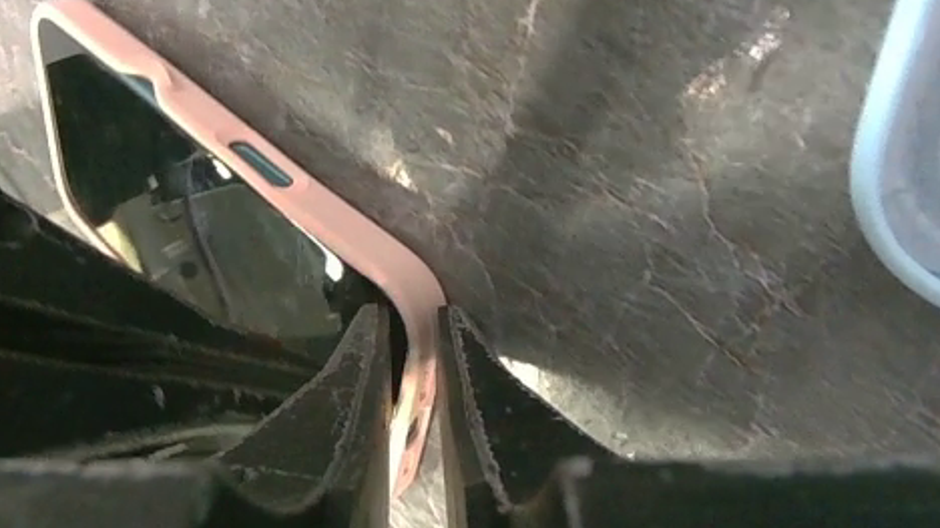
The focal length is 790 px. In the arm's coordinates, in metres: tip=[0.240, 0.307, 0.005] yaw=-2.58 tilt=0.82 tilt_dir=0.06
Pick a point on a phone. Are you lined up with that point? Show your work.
Phone: at (167, 181)
Going straight down, the gripper lands at: (419, 322)
Offset right in the picture ≈ -0.084 m
Offset up in the picture ≈ 0.002 m
Picture right, in the arm's axes = (cos(yaw), sin(yaw)) = (cos(-2.58), sin(-2.58)) = (-0.846, -0.533)
Picture up, in the arm's axes = (-sin(yaw), cos(yaw)) = (0.533, -0.846)
Move = offset right × picture right + offset up × picture up = -0.084 × (-0.846, -0.533) + 0.002 × (0.533, -0.846) = (0.072, 0.043) m
New position = tip + move = (0.240, 0.307) + (0.072, 0.043) = (0.312, 0.350) m
Distance to move = √(0.072² + 0.043²) = 0.084 m
Lined up (within 0.02 m)? 0.084 ≥ 0.02, so no
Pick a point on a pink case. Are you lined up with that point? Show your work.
Pink case: at (356, 239)
Going straight down, the gripper lands at: (419, 322)
Offset right in the picture ≈ -0.017 m
Offset up in the picture ≈ 0.011 m
Picture right, in the arm's axes = (cos(yaw), sin(yaw)) = (cos(-2.58), sin(-2.58)) = (-0.846, -0.533)
Picture up, in the arm's axes = (-sin(yaw), cos(yaw)) = (0.533, -0.846)
Move = offset right × picture right + offset up × picture up = -0.017 × (-0.846, -0.533) + 0.011 × (0.533, -0.846) = (0.020, 0.000) m
New position = tip + move = (0.240, 0.307) + (0.020, 0.000) = (0.260, 0.307) m
Distance to move = √(0.020² + 0.000²) = 0.02000 m
Lined up (within 0.02 m)? 0.02000 ≥ 0.02, so no
